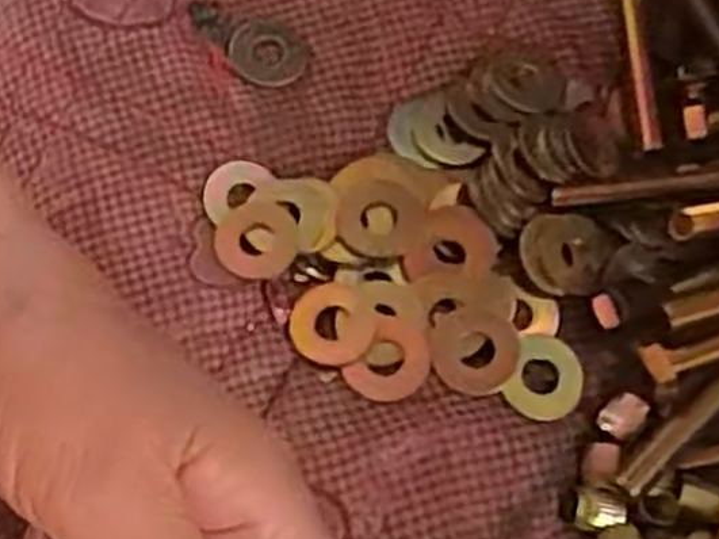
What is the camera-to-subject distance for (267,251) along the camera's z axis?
29.4cm

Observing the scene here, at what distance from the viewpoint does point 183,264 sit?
0.937 feet

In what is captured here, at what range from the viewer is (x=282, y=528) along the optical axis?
20.9 cm

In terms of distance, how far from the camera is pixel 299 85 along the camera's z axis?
1.044 ft

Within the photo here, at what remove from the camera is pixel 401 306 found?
0.29m

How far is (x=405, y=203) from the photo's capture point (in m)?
0.30

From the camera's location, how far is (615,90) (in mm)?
344

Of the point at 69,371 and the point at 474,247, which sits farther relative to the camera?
the point at 474,247

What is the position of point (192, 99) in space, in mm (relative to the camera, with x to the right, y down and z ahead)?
(-52, -52, 306)

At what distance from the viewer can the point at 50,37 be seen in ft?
1.01

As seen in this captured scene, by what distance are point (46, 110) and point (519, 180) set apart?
0.477 feet

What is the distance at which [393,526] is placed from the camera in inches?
10.63

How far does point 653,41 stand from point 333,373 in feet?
0.51

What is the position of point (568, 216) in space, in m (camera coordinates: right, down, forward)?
(0.059, -0.015, 0.316)

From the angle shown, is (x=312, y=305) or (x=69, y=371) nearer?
(x=69, y=371)

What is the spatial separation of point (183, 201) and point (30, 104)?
60 millimetres

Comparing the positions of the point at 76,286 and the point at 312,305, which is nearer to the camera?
the point at 76,286

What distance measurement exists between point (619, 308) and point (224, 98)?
5.17 inches

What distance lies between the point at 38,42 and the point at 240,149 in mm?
75

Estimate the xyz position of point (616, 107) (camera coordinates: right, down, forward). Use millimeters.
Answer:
(77, -50, 341)

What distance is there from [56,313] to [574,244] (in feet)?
0.56
